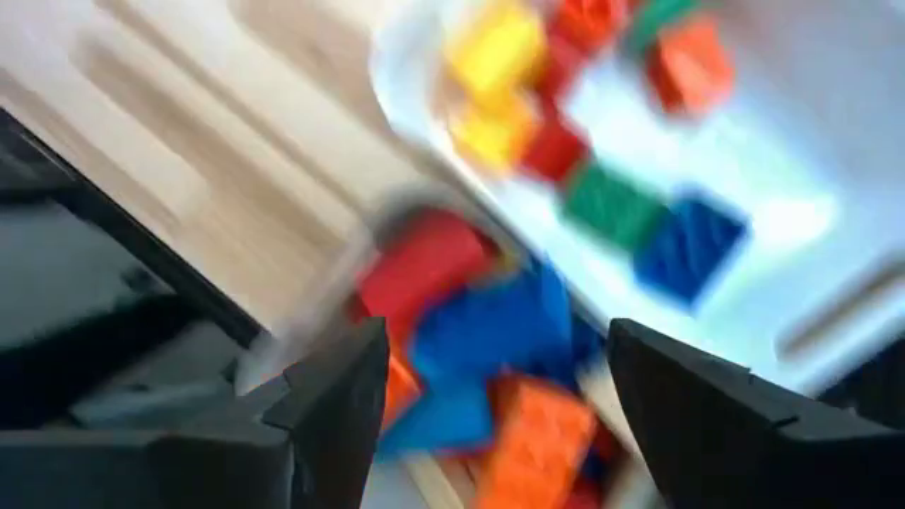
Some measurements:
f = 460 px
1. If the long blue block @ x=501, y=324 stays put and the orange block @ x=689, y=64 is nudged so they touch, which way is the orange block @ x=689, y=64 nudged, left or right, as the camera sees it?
left
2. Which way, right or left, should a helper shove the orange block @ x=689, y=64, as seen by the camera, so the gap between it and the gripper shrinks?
left
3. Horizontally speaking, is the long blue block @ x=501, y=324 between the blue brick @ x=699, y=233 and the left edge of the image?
yes
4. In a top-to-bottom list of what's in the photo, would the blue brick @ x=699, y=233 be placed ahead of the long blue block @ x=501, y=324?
yes
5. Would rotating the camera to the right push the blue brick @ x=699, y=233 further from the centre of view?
no
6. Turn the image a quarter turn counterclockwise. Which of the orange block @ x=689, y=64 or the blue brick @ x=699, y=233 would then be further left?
the orange block
